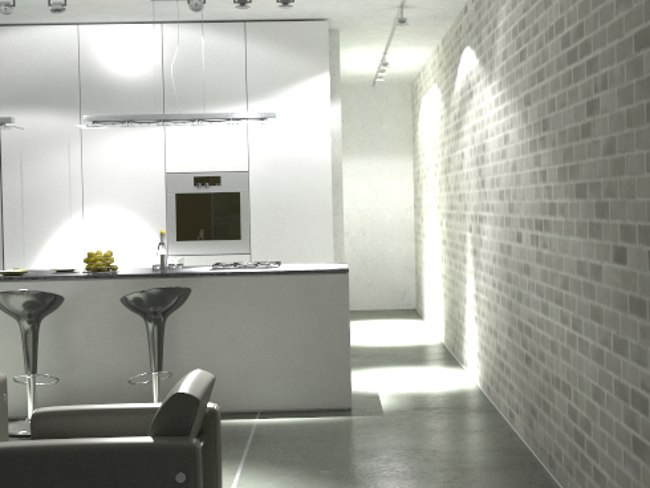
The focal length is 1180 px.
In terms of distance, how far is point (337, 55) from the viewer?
10.6 metres

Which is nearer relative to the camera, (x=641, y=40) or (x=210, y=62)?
(x=641, y=40)

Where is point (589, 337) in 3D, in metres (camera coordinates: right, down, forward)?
(1.16, 0.41, 5.10)

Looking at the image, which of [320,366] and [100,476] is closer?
[100,476]

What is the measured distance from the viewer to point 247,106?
1004 cm

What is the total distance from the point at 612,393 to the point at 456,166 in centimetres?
570

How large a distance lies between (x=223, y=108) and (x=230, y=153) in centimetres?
38

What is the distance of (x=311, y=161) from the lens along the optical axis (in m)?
9.97

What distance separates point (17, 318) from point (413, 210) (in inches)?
342

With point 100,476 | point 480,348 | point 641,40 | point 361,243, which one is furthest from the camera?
point 361,243

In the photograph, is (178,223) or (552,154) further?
(178,223)

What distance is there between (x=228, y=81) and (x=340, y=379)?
3.08 meters

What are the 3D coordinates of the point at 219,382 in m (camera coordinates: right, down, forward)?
(-0.72, 0.95, 8.12)

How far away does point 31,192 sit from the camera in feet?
32.8

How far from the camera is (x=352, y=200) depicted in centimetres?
1567

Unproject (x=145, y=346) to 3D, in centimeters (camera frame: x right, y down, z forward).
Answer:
(-123, 70, 812)

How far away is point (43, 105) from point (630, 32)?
6681 mm

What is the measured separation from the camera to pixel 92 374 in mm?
8126

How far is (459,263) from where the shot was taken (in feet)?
33.6

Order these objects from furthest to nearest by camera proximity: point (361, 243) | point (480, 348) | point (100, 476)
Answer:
point (361, 243)
point (480, 348)
point (100, 476)

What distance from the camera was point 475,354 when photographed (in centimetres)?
925

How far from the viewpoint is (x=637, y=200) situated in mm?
4245

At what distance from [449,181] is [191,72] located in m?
2.65
